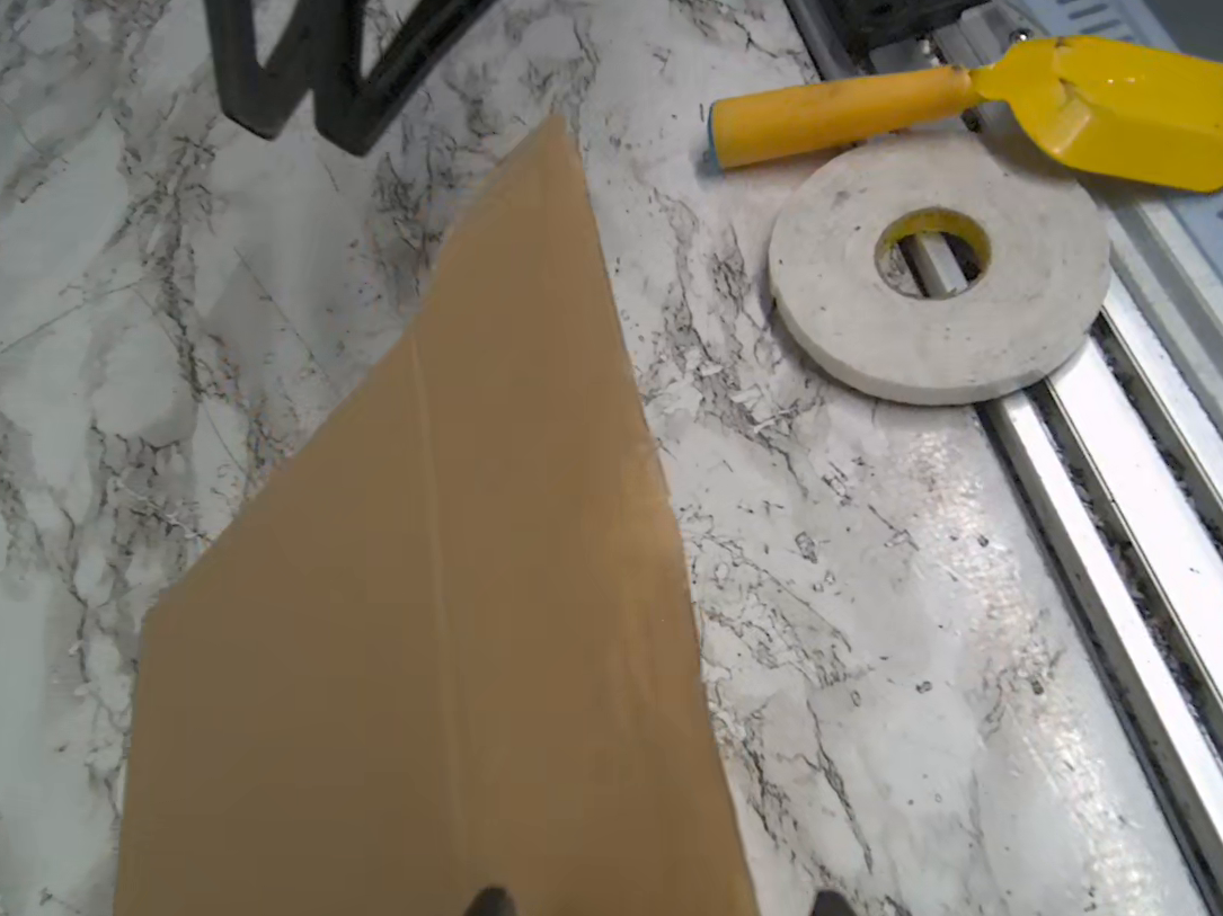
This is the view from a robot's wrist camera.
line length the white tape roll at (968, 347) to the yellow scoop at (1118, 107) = 11 centimetres.
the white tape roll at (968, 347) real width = 12 centimetres.
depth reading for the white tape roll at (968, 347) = 26 centimetres.
